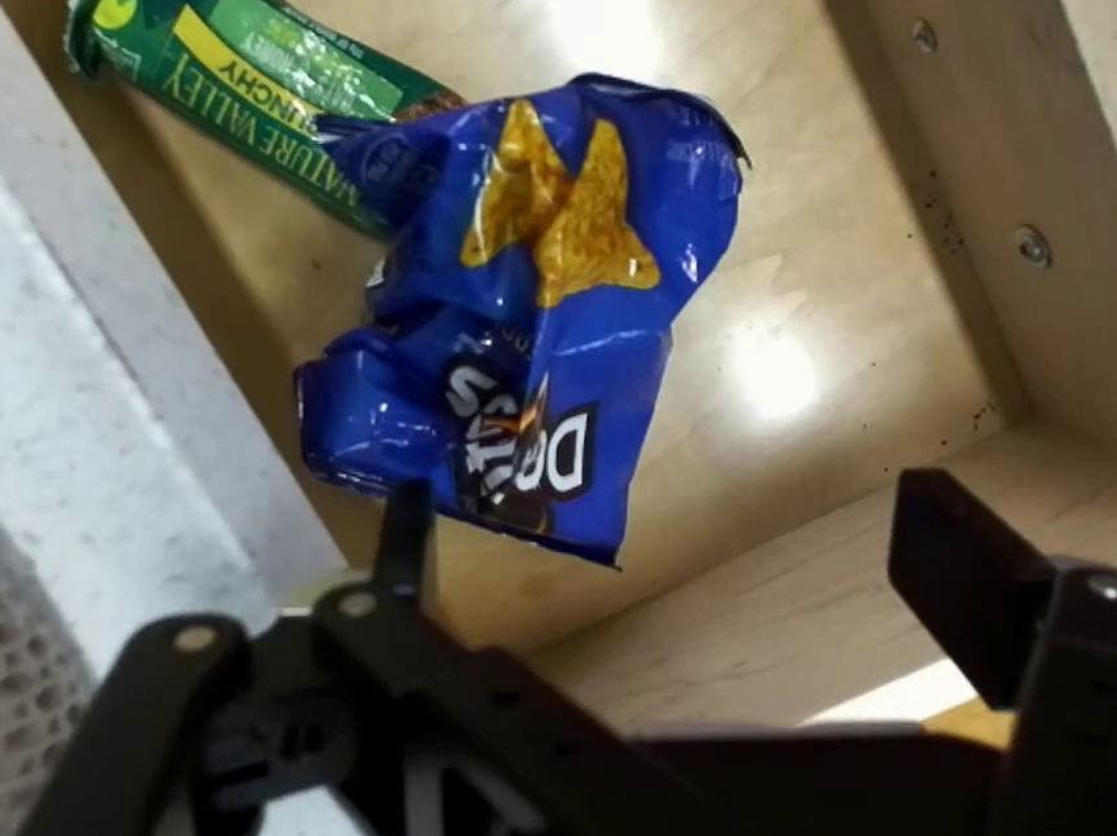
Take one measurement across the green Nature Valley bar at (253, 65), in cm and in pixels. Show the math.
Physical size: about 4.3 cm
Edges: (212, 138), (289, 4)
Size in pixels = sqrt((289 - 212)^2 + (138 - 4)^2) = 155 px
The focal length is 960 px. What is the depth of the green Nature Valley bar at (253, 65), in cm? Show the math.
Depth = focal length * physical size / size in pixels = 960 * 4.3 / 155 = 26.6 cm
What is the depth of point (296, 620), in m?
0.124
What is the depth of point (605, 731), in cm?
9.0
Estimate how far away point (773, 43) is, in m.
0.271
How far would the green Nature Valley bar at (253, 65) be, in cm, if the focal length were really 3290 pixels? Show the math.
Depth = focal length * physical size / size in pixels = 3290 * 4.3 / 155 = 91.3 cm
